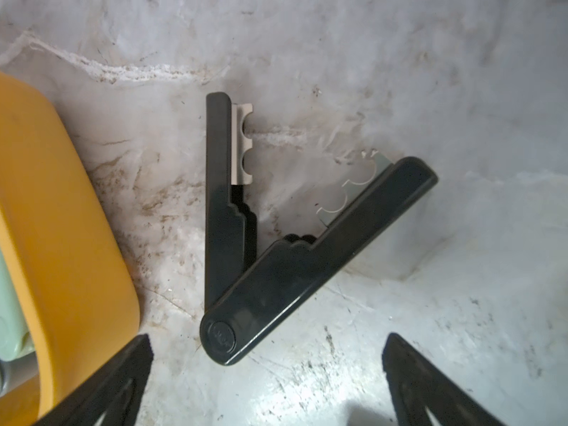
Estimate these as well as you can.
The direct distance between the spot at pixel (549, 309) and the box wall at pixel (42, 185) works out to 27cm.
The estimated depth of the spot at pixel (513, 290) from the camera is 12cm.
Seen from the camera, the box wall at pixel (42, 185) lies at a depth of 13cm.
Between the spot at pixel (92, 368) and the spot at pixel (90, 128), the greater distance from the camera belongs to the spot at pixel (90, 128).
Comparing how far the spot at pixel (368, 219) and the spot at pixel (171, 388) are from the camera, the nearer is the spot at pixel (368, 219).
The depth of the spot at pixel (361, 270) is 14cm.
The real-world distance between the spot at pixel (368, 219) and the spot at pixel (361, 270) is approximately 4cm.
